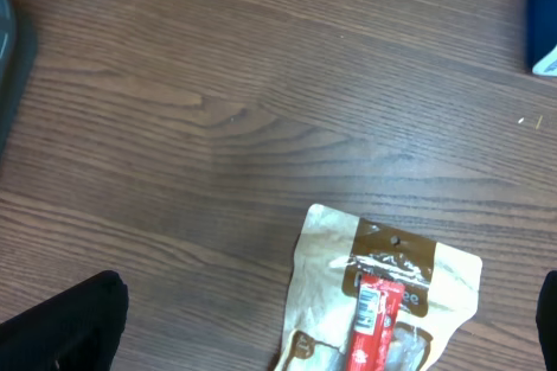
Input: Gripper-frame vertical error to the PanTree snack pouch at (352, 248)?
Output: Down by 14.0 cm.
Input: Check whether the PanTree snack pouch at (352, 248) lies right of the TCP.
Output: Yes.
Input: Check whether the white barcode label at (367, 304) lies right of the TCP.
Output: Yes.
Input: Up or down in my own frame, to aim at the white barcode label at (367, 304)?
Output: down
